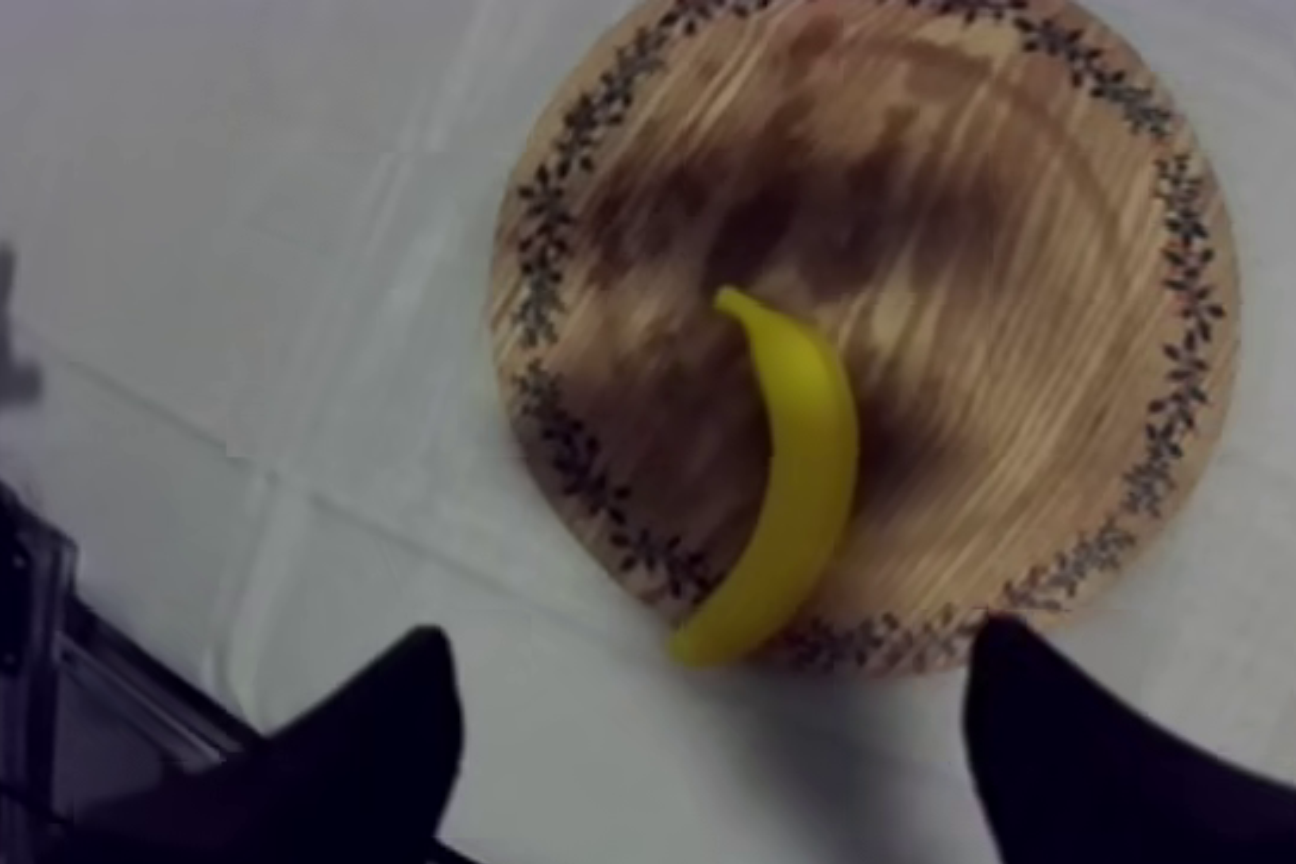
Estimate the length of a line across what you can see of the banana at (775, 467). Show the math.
Real span ≈ 12.7 cm
Edges: (751, 651), (795, 321)
Apparent span = √((795 - 751)² + (651 - 321)²) = 333 px
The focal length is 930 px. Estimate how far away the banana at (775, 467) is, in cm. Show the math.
Depth = focal length · real span / apparent span = 930 · 12.7 / 333 = 35.5 cm
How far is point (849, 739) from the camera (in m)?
0.376
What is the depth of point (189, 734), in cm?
42.0
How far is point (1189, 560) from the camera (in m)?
0.355
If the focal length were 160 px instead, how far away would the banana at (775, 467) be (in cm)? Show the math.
Depth = focal length · real span / apparent span = 160 · 12.7 / 333 = 6.1 cm
